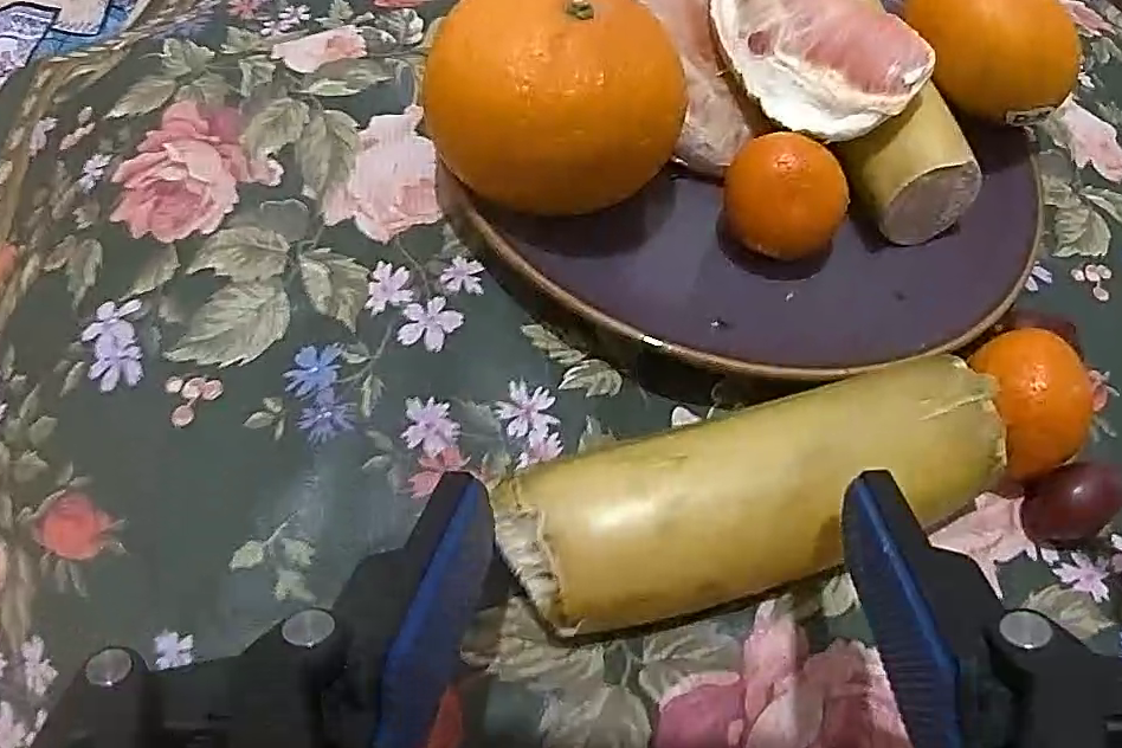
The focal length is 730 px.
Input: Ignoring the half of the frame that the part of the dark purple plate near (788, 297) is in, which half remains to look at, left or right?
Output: left
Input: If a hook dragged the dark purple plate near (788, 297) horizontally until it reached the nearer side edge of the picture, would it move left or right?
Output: right
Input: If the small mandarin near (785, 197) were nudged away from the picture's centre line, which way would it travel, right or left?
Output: right
